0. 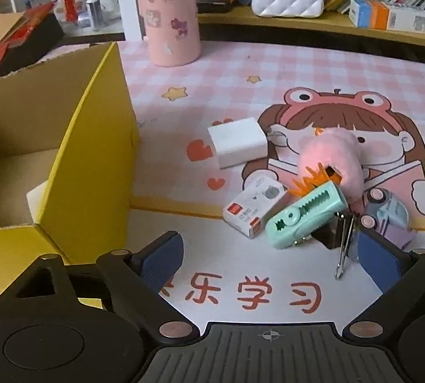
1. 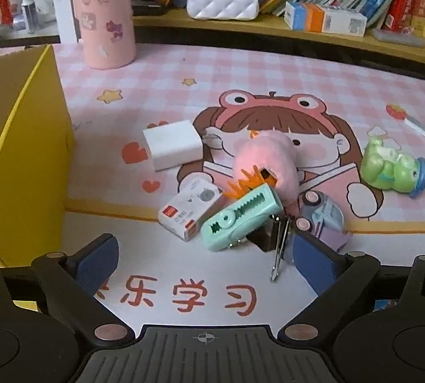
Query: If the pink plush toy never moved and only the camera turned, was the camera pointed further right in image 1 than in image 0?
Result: Yes.
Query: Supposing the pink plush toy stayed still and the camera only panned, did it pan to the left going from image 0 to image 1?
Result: No.
